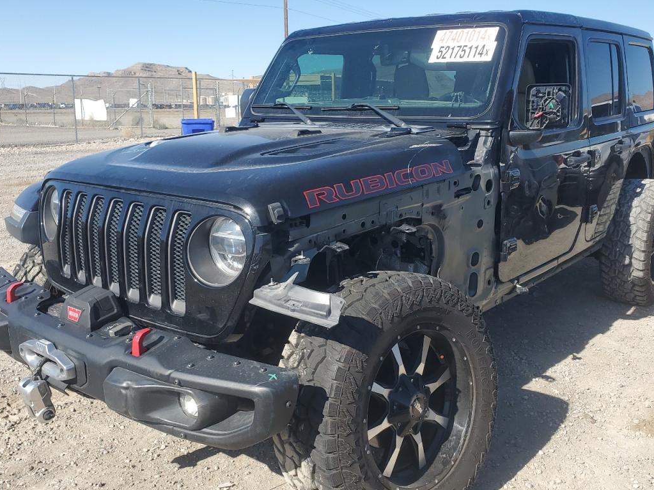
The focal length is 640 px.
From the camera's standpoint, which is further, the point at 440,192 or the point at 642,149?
the point at 642,149

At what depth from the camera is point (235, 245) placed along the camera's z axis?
7.89 ft

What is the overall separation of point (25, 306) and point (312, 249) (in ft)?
4.47

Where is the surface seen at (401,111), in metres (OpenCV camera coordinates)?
(0.44, -0.78, 3.67)

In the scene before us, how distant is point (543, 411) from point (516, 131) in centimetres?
159

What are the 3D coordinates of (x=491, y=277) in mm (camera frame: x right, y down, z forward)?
(941, 186, 3601)

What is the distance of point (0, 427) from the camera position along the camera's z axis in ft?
11.2

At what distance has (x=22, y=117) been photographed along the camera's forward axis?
34.7 meters

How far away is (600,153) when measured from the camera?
442cm

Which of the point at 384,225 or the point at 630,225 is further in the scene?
the point at 630,225

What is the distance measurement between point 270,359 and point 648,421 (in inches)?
85.6

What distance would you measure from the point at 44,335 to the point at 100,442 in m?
0.92

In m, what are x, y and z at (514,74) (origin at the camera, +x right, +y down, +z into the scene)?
(1.04, -0.95, 3.48)

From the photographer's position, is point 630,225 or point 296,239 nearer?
point 296,239

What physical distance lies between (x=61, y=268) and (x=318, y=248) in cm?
132

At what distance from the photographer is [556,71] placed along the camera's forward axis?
13.5ft

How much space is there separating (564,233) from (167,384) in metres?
2.94

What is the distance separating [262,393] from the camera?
208cm

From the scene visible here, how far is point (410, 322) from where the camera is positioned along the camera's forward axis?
2.50 metres

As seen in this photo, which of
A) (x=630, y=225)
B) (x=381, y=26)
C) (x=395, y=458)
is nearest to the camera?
(x=395, y=458)

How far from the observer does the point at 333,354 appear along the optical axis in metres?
2.30

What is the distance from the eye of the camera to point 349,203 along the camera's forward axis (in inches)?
103

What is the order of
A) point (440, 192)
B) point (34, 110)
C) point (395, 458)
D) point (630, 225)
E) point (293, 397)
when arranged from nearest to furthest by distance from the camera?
point (293, 397) < point (395, 458) < point (440, 192) < point (630, 225) < point (34, 110)
